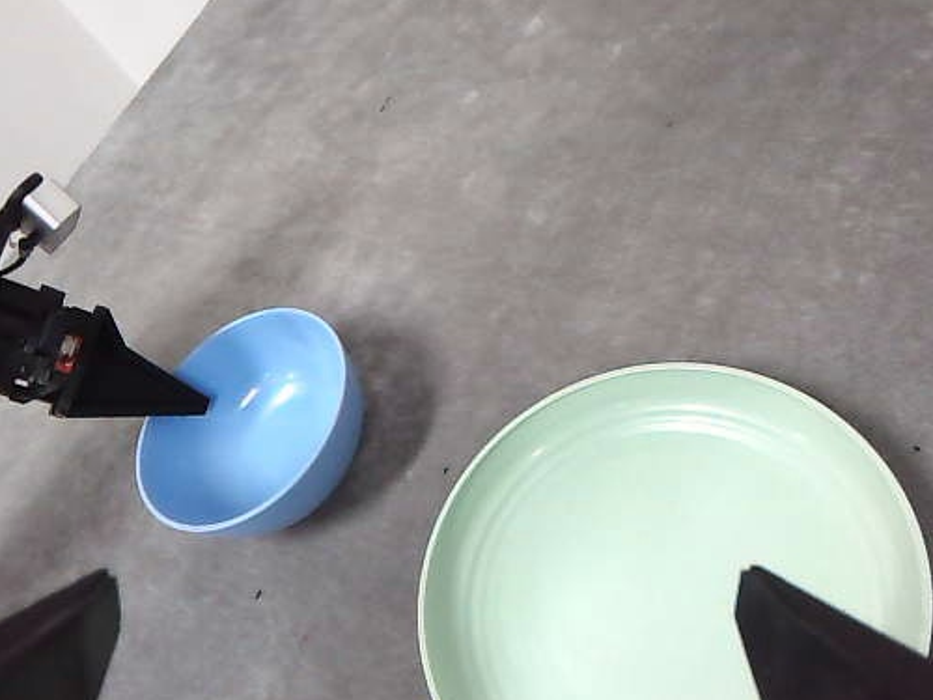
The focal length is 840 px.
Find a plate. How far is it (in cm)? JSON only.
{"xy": [676, 602], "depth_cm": 34.6}
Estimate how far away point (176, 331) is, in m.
0.610
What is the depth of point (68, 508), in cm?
56.2
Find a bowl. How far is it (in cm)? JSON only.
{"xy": [256, 426], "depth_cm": 50.0}
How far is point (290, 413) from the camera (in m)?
0.497
